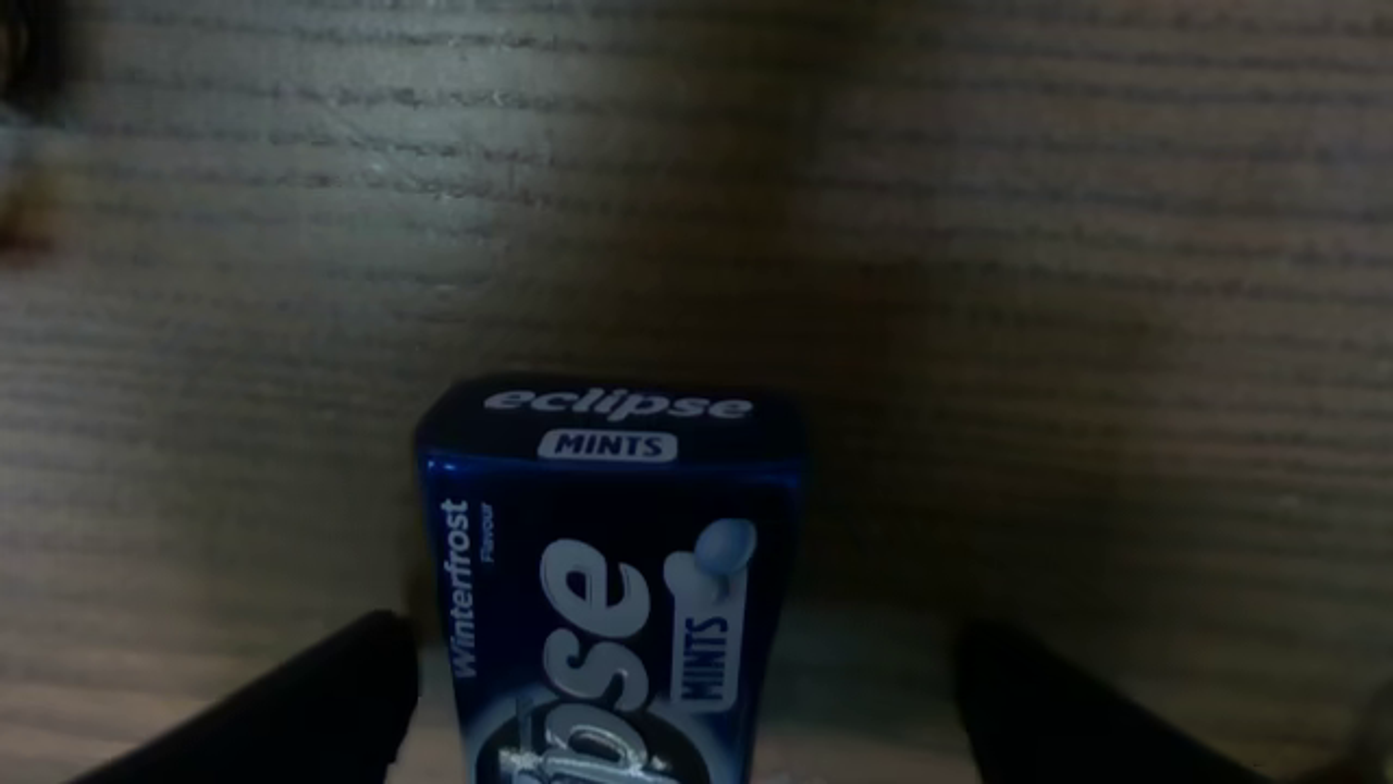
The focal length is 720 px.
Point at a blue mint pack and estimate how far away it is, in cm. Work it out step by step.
Location: (612, 488)
Edges: (438, 579), (786, 579)
Size in the image = 786 - 438 = 348 px
Real size ~ 3.4 cm
Depth = focal length * real size / size in the image = 720 * 3.4 / 348 = 7.0 cm
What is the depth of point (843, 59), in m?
0.07
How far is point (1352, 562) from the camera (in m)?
0.09
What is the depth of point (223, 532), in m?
0.09
